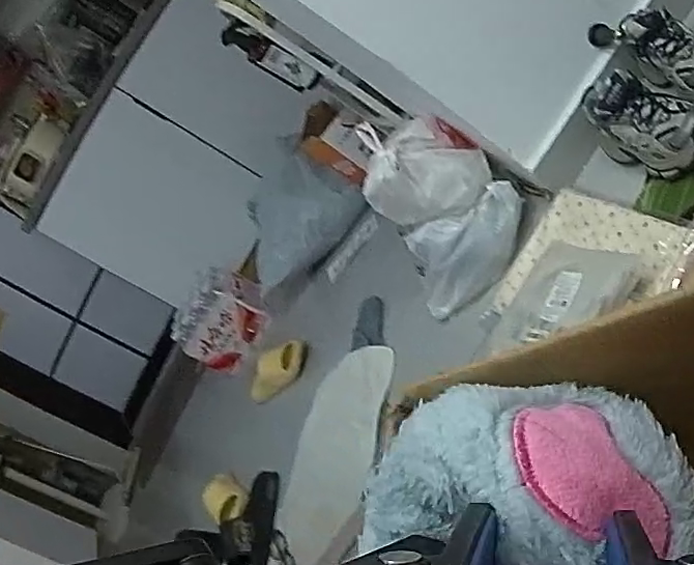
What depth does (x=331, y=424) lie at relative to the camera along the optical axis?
1.448m

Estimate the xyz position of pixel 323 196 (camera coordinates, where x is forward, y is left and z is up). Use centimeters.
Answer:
(183.3, 5.9, 20.2)

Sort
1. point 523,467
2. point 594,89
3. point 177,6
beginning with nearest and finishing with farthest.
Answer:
point 523,467 < point 594,89 < point 177,6

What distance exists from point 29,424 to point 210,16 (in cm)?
149.3

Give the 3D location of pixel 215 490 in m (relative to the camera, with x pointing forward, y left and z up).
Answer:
(1.680, 0.308, -0.453)

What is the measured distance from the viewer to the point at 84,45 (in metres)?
2.071

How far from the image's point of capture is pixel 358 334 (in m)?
1.506

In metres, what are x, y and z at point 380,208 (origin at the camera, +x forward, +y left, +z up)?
(1.218, -0.051, 0.115)

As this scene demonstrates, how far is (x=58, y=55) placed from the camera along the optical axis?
6.729 feet

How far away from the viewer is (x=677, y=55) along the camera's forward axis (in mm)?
976

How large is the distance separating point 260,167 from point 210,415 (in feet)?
2.296

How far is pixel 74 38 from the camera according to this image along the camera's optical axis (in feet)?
6.790

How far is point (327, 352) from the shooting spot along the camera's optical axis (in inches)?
64.44

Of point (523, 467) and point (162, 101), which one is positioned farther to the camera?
point (162, 101)

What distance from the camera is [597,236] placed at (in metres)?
1.025

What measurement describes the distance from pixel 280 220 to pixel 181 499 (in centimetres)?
80.6

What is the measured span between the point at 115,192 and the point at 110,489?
3.633 ft

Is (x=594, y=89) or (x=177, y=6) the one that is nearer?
(x=594, y=89)

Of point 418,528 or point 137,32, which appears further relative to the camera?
point 137,32

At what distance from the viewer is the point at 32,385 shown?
259.8cm

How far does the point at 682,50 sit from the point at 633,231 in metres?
0.277

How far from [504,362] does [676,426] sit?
5.9 centimetres

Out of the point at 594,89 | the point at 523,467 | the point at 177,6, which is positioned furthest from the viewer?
the point at 177,6
